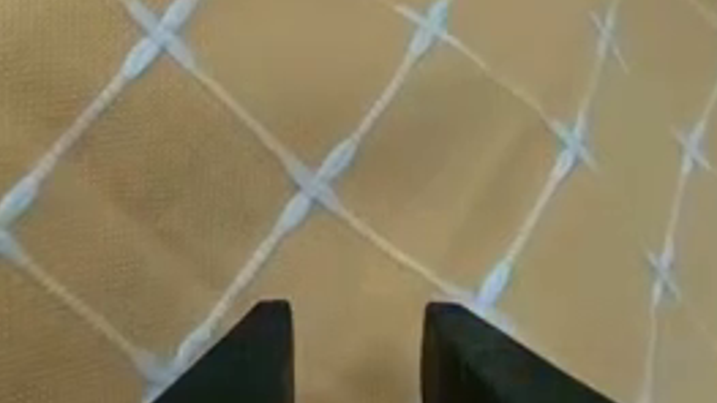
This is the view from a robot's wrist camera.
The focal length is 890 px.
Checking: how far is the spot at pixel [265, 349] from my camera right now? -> Approximately 8.9 cm.
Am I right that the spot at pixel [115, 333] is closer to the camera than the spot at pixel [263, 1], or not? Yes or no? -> yes
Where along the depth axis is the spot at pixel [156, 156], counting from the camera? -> I'd estimate 11.9 cm.
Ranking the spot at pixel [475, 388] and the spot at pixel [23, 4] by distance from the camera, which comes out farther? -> That would be the spot at pixel [23, 4].
